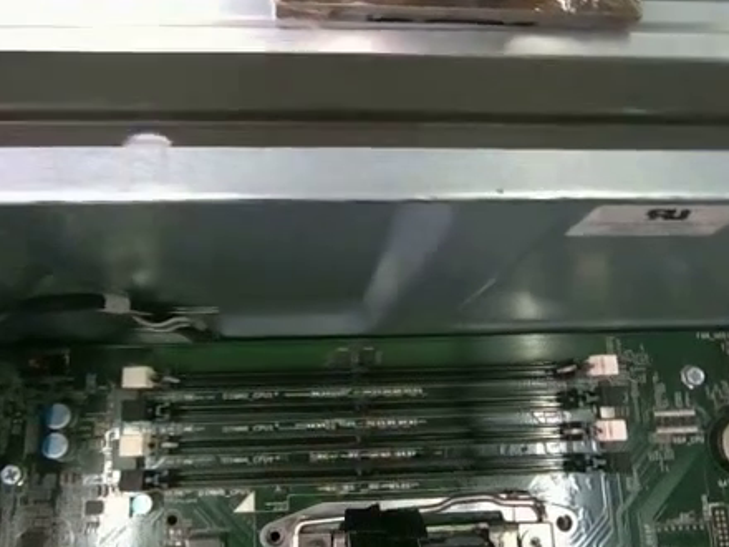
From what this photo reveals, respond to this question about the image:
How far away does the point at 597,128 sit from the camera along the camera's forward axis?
84mm

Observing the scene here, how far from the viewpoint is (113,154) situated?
3.00 inches

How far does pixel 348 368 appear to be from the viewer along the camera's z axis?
22.3cm

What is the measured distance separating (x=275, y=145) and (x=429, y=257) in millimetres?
69

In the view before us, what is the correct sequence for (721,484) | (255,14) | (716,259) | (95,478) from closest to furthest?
(716,259), (95,478), (721,484), (255,14)

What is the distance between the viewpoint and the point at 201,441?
0.210m

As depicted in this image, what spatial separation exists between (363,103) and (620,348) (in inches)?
7.39

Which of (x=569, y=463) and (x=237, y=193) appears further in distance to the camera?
(x=569, y=463)

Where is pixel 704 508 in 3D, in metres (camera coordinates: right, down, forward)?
(0.116, 0.080, 0.224)

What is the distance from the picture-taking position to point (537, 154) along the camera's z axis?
82mm

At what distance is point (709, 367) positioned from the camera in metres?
0.237

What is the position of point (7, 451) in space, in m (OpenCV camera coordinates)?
(-0.115, 0.058, 0.206)

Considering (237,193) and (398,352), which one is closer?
(237,193)

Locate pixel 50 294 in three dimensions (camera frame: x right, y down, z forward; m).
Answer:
(-0.079, 0.005, 0.162)

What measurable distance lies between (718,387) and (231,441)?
0.172 m

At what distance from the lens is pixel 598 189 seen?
8.2 centimetres

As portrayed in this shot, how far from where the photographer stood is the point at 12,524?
200mm

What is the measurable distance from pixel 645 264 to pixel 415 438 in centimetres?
9.8

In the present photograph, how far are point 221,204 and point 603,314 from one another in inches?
6.30

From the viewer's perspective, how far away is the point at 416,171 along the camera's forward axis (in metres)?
0.080

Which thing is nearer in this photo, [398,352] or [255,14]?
[398,352]

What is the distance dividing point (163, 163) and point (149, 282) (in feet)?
0.294

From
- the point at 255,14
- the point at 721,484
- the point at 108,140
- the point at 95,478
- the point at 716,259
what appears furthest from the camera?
the point at 255,14
